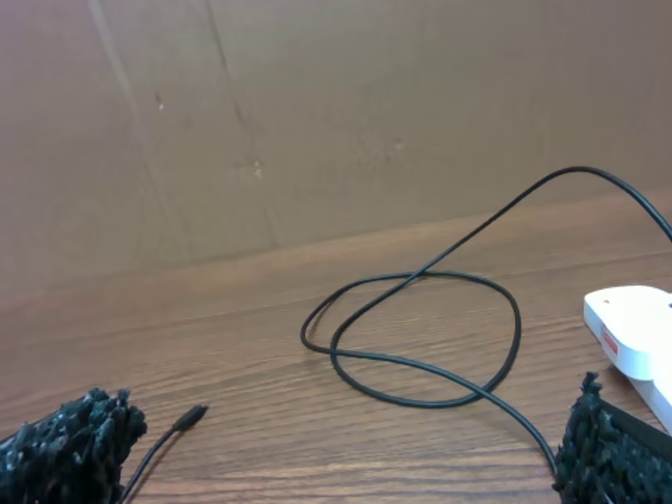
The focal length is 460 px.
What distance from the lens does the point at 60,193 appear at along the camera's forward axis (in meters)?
0.658

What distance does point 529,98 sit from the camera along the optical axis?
1.810 ft

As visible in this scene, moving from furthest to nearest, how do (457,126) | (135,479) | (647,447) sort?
(457,126)
(135,479)
(647,447)

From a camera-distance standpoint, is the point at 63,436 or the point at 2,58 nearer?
the point at 63,436

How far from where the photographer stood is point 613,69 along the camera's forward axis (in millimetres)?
529

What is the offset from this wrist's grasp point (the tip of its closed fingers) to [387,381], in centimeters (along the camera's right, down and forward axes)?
(3.9, 7.0, 27.2)

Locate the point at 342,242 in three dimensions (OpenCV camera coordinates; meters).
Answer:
(0.009, -0.013, 0.630)

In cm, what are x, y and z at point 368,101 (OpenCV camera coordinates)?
(4.2, -18.9, 57.0)

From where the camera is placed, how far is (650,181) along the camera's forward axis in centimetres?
58.2

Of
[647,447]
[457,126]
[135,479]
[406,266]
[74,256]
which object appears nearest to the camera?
[647,447]

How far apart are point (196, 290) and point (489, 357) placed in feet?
1.271

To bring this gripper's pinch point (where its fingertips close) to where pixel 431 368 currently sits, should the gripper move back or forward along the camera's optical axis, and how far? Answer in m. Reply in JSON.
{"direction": "forward", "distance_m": 0.255}

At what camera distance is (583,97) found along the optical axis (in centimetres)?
54.6

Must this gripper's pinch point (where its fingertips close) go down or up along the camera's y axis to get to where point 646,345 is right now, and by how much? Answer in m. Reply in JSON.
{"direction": "down", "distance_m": 0.023}

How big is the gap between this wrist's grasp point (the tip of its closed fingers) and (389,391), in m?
0.274

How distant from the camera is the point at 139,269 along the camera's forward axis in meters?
0.700

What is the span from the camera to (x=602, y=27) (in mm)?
511

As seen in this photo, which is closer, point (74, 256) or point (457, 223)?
point (457, 223)

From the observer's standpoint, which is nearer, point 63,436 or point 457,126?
point 63,436

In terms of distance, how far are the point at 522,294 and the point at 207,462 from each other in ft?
1.013

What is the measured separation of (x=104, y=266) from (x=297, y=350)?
0.424 m

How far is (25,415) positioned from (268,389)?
0.800 feet

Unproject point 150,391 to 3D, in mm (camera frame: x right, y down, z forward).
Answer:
(-172, 129, 425)

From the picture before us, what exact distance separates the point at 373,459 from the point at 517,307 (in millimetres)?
197

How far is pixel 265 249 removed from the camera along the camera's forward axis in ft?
2.192

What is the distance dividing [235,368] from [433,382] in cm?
18.4

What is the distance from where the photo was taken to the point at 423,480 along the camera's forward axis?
280mm
